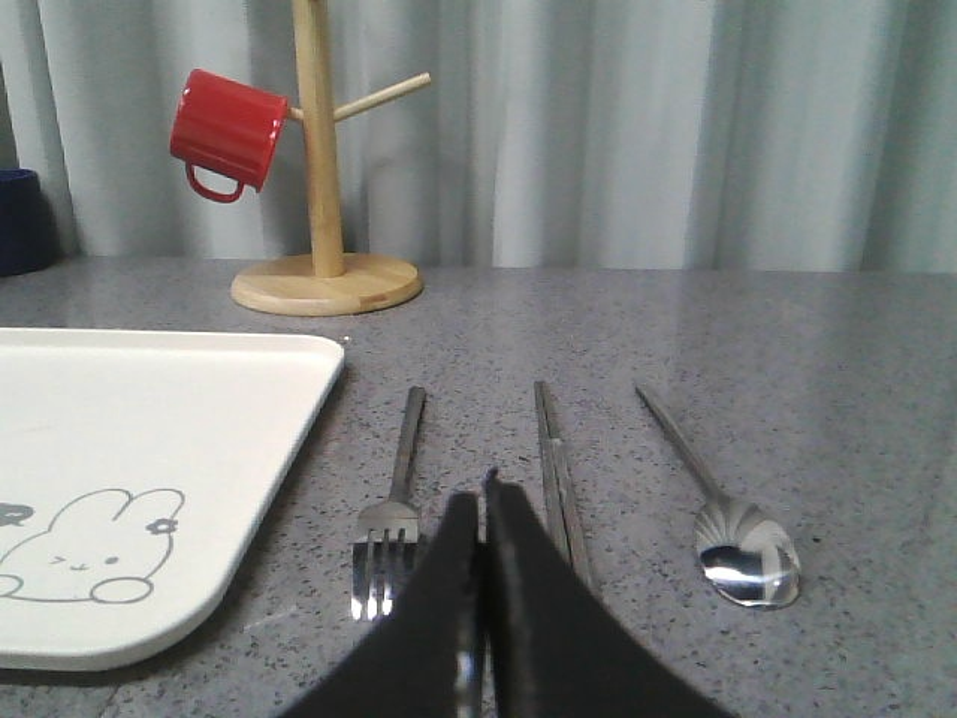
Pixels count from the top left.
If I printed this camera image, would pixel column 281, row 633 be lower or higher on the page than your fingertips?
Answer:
lower
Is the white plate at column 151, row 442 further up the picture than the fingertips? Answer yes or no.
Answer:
yes
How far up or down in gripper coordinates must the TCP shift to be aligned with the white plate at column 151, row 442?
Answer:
down: 0.099m
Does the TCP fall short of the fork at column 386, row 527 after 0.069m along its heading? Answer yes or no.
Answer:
yes
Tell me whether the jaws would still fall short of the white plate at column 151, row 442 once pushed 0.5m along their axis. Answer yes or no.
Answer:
no
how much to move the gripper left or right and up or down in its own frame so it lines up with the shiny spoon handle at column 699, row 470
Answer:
right: 0.098m / down: 0.102m
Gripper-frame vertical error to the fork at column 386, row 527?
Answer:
down: 0.097m
